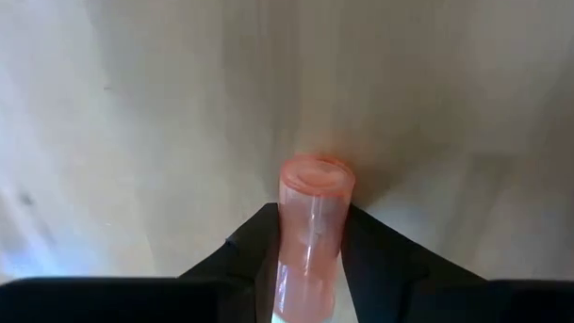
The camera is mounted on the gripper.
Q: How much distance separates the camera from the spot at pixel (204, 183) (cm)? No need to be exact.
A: 11 cm.
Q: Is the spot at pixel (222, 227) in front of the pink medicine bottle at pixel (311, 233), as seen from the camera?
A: no
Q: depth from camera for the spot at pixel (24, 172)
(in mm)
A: Somewhere near 133 mm.
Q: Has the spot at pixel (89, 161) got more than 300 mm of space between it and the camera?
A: no
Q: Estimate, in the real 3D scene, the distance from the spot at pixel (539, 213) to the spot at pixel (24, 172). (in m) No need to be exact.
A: Looks like 0.19 m.
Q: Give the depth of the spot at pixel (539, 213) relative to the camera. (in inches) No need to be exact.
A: Looks like 3 in.
